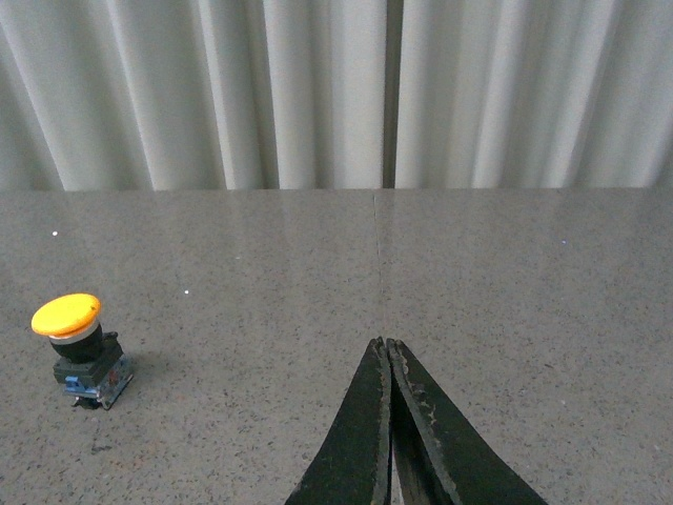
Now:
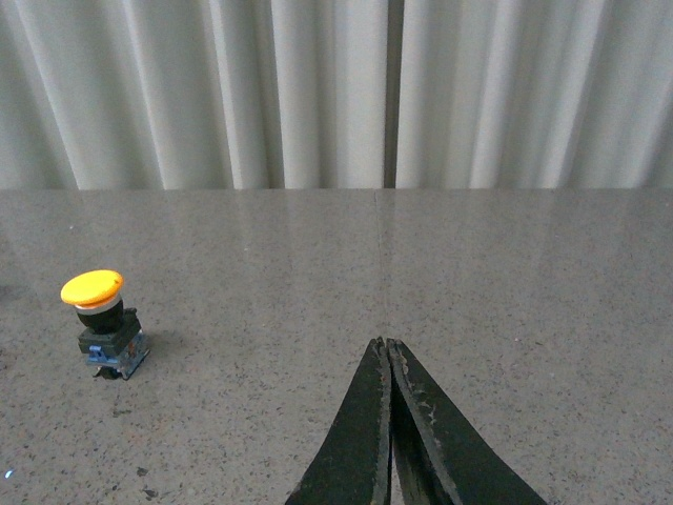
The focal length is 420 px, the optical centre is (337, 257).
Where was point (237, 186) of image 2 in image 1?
[229, 187]
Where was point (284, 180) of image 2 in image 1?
[279, 180]
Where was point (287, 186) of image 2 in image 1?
[282, 187]
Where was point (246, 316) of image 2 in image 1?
[237, 334]
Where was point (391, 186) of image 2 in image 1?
[390, 186]
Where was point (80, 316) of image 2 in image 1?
[54, 345]
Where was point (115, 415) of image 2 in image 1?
[93, 451]
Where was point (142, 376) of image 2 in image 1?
[124, 405]
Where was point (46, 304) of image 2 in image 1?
[25, 322]
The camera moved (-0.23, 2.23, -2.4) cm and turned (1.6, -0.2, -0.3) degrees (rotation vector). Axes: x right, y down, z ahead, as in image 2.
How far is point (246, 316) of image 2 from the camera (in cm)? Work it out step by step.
Same point in image 1: (237, 334)
Lens distortion: small
Without the rotation = (237, 334) rotated by (-1.6, 0.2, 0.3) degrees = (238, 346)
Parallax in y = 346 - 316 = 30 px
Pixels from centre = 346 - 257 = 89 px
Depth = (focal length * move down - pixels from centre * move ahead) / parallax = (420 * 2.23 - 89 * (-2.4)) / 30 = (936.6 - (-213.6)) / 30 = 1150.2 / 30 = 38.3 cm
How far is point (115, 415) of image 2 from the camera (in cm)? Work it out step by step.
Same point in image 1: (93, 451)
Lens distortion: small
Without the rotation = (93, 451) rotated by (-1.6, 0.2, 0.3) degrees = (91, 464)
Parallax in y = 464 - 415 = 49 px
Pixels from centre = 464 - 257 = 207 px
Depth = (focal length * move down - pixels from centre * move ahead) / parallax = (420 * 2.23 - 207 * (-2.4)) / 49 = (936.6 - (-496.8)) / 49 = 1433.4 / 49 = 29.3 cm
